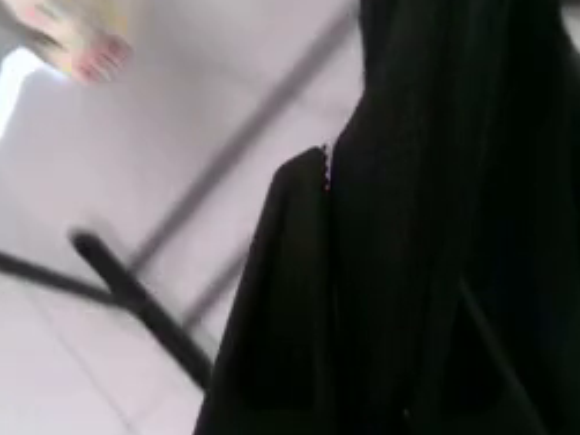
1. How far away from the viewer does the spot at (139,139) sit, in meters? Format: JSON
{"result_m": 1.259}
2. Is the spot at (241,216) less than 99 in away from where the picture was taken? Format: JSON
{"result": true}
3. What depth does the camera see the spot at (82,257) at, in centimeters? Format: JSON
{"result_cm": 122.0}
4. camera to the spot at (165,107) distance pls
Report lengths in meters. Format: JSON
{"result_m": 1.264}
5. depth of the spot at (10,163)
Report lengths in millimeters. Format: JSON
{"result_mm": 1319}
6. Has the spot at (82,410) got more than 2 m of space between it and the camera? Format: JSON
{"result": false}
